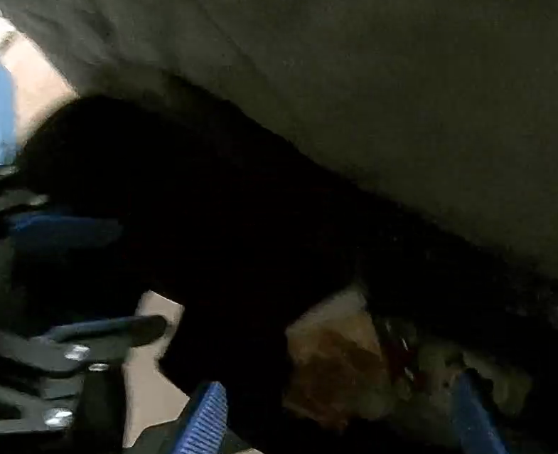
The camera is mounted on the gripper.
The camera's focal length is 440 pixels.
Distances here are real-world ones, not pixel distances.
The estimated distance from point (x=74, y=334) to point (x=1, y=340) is 2.7 cm.
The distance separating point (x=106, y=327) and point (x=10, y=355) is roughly 3.9 cm.
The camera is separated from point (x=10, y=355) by 10.9 cm.
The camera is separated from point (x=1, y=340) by 11.0 cm.
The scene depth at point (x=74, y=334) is 13.2 cm.
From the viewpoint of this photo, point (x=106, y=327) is 14.2 cm away.
